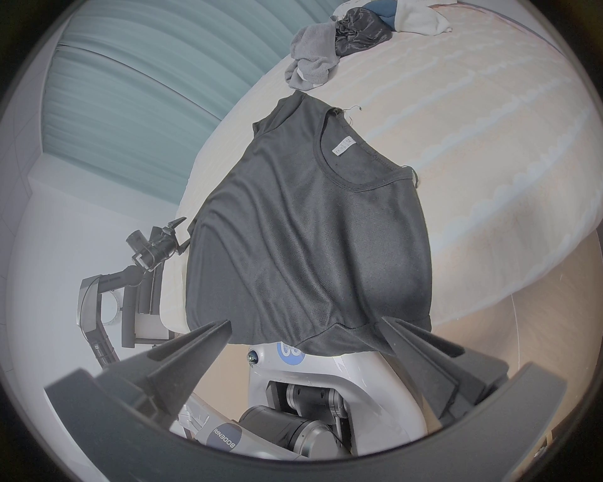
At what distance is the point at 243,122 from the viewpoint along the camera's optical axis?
0.551 m

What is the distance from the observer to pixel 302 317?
172 mm

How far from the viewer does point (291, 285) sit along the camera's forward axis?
0.185 m

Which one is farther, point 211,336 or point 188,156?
point 188,156

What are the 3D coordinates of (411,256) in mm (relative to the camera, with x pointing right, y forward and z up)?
(93, 121, -12)

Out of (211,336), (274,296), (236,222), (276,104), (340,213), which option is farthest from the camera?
(276,104)

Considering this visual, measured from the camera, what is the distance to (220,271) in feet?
1.005

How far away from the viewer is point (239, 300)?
25.4cm

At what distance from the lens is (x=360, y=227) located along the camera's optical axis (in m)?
0.159

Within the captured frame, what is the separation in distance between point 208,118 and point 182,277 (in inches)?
61.20

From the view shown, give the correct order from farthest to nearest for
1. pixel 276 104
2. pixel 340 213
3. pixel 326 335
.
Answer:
pixel 276 104, pixel 340 213, pixel 326 335

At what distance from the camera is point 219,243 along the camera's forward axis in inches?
13.16

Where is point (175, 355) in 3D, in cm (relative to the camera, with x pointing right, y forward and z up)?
(-4.9, 4.5, -4.4)

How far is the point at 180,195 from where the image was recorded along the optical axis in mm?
2076

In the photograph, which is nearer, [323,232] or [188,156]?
[323,232]

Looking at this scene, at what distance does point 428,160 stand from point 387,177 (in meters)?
0.048

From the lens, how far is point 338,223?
0.176 metres

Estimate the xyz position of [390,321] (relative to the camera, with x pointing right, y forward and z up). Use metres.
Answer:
(0.051, 0.081, -0.046)

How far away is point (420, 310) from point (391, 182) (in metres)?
0.124

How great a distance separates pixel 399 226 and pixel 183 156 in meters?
2.231

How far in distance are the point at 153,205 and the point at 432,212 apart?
297.5 cm

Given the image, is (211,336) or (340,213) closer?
(211,336)

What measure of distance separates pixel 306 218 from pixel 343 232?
5.7cm
